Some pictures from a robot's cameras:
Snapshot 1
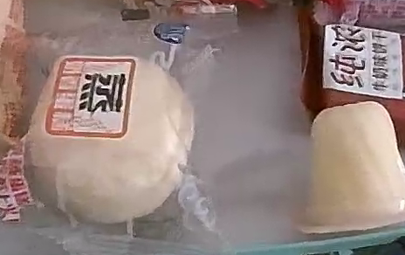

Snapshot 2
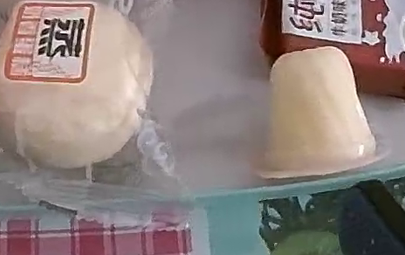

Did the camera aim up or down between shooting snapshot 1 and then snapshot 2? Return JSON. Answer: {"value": "down"}
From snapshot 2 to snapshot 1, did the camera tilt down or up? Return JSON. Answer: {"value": "up"}
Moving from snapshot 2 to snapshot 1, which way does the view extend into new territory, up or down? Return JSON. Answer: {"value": "up"}
